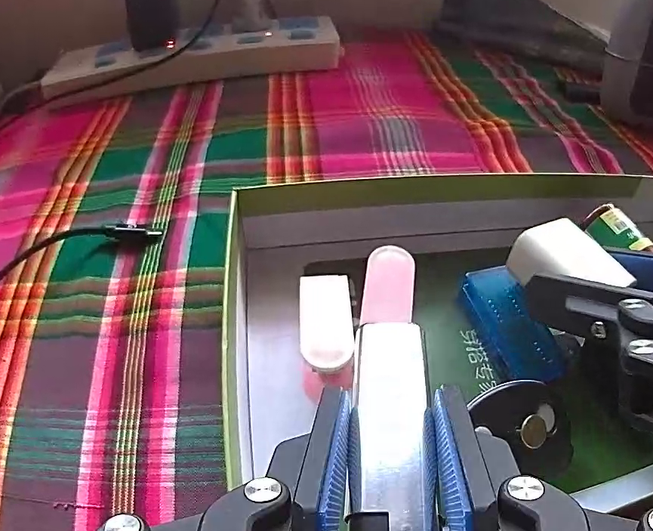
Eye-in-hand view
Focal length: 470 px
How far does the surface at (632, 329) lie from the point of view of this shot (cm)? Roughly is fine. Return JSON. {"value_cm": 10}
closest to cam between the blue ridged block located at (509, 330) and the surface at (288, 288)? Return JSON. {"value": "blue ridged block located at (509, 330)"}
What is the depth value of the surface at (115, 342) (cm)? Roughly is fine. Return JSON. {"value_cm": 18}
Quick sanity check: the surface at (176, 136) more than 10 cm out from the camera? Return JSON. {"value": true}
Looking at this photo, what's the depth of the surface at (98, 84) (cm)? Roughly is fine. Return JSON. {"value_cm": 32}
